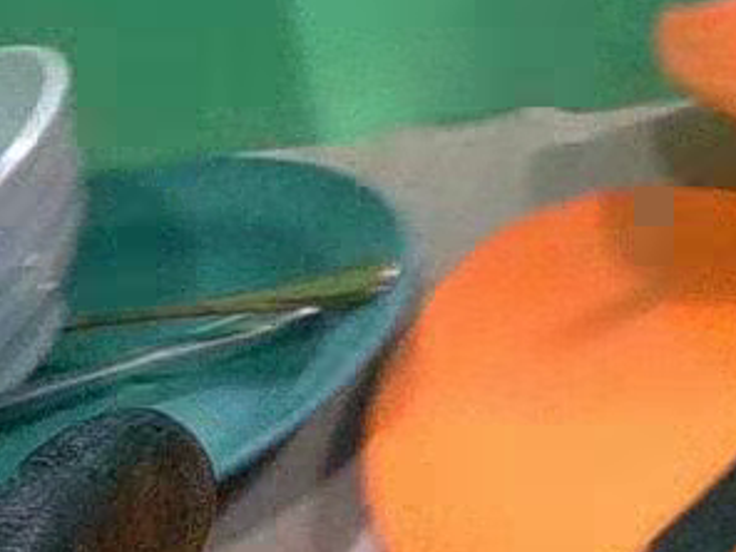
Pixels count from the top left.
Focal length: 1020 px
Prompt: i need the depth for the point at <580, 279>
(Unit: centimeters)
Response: 31.6

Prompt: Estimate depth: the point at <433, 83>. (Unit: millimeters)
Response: 487

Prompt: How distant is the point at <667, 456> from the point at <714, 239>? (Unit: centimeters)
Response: 10.5

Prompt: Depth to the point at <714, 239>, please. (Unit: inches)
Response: 12.9

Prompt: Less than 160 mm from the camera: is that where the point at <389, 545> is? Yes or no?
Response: no

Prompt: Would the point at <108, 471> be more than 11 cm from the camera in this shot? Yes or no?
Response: no

